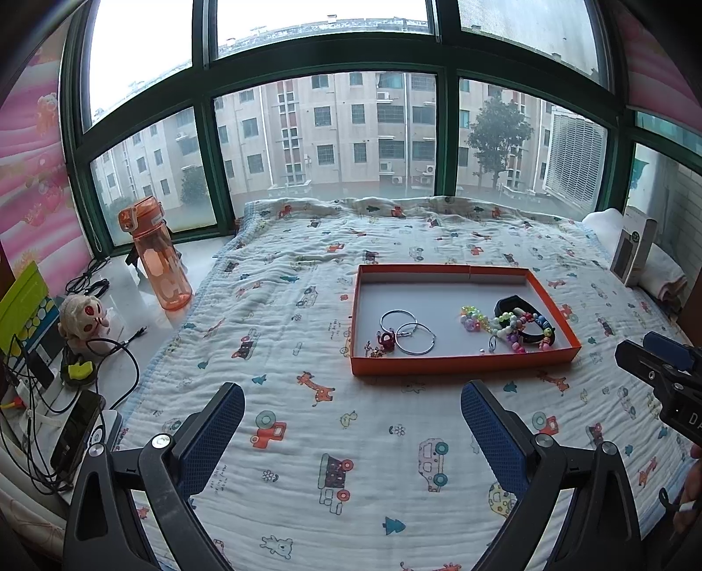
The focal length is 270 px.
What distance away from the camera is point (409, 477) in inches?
7.80

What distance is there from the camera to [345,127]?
55.5 cm

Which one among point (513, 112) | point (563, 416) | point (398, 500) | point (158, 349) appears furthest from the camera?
point (513, 112)

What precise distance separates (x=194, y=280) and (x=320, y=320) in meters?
0.345

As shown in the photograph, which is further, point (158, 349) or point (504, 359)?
point (158, 349)

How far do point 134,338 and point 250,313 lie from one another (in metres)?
0.251

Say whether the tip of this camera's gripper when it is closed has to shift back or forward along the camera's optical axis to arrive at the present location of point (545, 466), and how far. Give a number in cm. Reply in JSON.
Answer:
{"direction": "back", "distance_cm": 8.3}

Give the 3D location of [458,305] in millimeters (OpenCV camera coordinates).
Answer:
(157, 0, 375)

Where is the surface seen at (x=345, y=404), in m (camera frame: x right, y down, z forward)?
(-0.006, 0.102, 0.266)

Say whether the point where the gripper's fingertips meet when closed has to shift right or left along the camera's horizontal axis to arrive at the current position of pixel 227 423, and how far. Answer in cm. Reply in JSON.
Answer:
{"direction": "left", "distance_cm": 4.6}

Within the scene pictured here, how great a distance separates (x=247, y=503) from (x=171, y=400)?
17.3 cm

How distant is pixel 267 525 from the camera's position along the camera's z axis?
0.534 feet

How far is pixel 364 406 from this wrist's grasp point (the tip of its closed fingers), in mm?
149

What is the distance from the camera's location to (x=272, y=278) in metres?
0.448

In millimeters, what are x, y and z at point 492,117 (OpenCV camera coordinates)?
(363, -483, 497)

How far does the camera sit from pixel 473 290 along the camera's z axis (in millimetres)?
401

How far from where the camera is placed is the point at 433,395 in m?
0.266

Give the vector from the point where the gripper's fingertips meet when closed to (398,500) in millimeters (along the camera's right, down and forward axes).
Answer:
(40, 129, 52)

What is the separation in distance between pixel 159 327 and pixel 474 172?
80.6 cm

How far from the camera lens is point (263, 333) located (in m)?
0.358

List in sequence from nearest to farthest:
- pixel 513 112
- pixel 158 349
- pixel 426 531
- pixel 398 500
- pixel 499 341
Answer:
1. pixel 426 531
2. pixel 398 500
3. pixel 499 341
4. pixel 158 349
5. pixel 513 112

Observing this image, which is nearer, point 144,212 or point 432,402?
point 432,402

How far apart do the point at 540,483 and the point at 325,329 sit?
325mm

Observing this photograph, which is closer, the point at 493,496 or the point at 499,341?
the point at 493,496

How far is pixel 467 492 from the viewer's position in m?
0.178

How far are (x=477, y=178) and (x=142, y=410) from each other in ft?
2.796

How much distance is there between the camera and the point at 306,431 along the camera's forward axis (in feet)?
0.791
